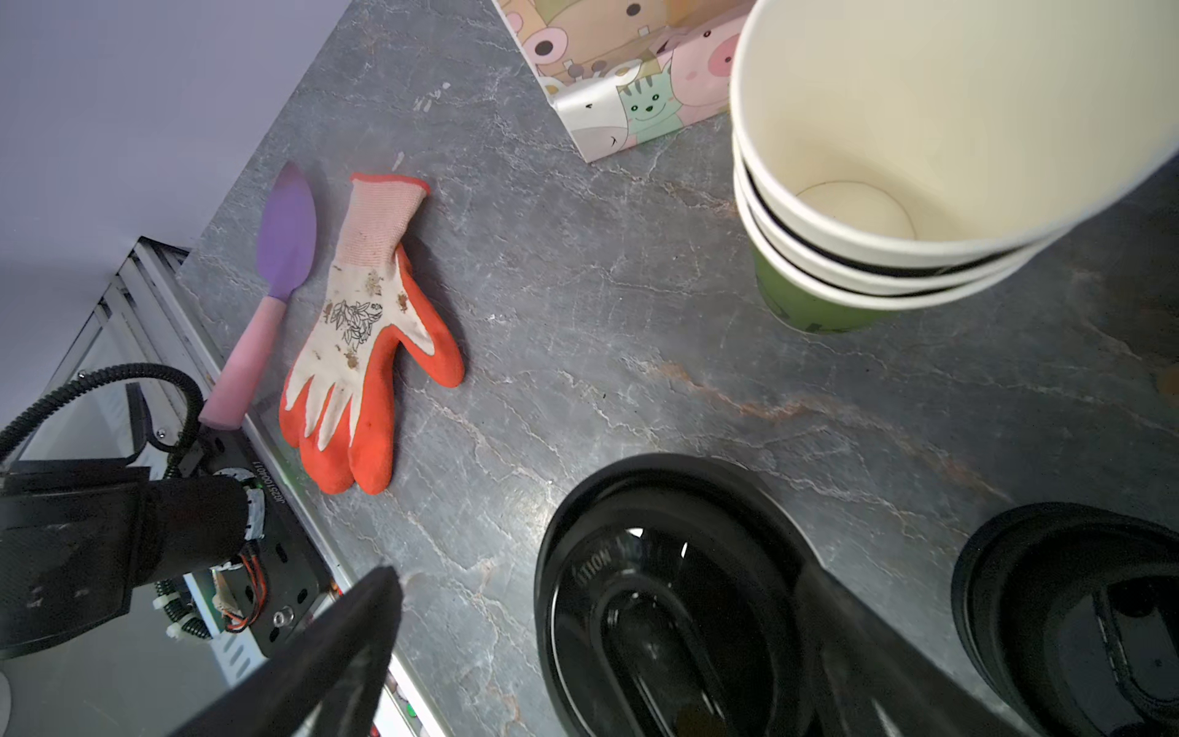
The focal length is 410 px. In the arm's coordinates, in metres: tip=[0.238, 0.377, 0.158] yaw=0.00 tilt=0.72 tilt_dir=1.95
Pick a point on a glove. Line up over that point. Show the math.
Glove: at (378, 313)
Spot straight below the gripper: (675, 508)
Offset right in the image ~ -0.200 m
Offset up in the image ~ 0.116 m
Image right, in the arm's axes = (cos(yaw), sin(yaw)) = (cos(0.00), sin(0.00)) = (1.000, 0.000)
Image up, in the arm's axes = (-sin(yaw), cos(yaw)) = (0.000, 1.000)
Move = offset right * image right + offset up * image up = -0.200 * (1.000, 0.000) + 0.116 * (0.000, 1.000) = (-0.200, 0.116) m
New position = tip + move = (0.238, 0.377) + (-0.200, 0.116) = (0.038, 0.493) m
Distance to move = sqrt((-0.200)**2 + 0.116**2) = 0.231 m
Lined up before the move (within 0.02 m)? 0.231 >= 0.02, so no
